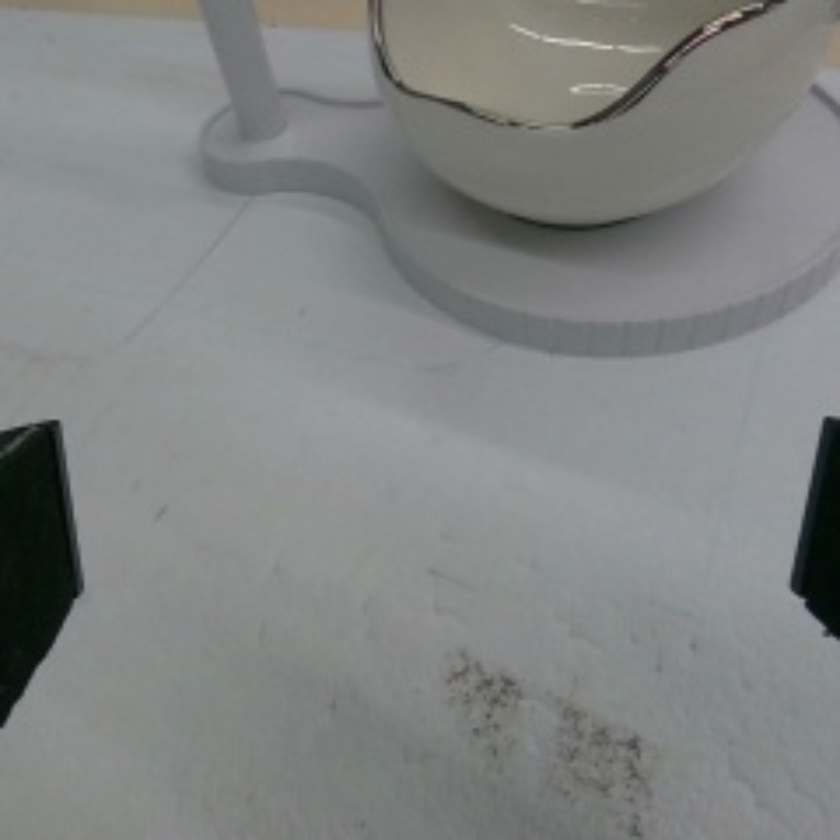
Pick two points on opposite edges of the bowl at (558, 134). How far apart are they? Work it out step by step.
True size ~ 11.2 cm
Edge pixels: (393, 113), (789, 113)
Size in pixels = 789 - 393 = 396 px
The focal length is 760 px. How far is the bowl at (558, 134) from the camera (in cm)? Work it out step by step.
Depth = focal length * true size / size in pixels = 760 * 11.2 / 396 = 21.5 cm
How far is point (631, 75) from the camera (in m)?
0.267
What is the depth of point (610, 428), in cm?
22.3
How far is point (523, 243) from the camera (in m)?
0.257
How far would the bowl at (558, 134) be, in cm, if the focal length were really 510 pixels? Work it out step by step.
Depth = focal length * true size / size in pixels = 510 * 11.2 / 396 = 14.4 cm
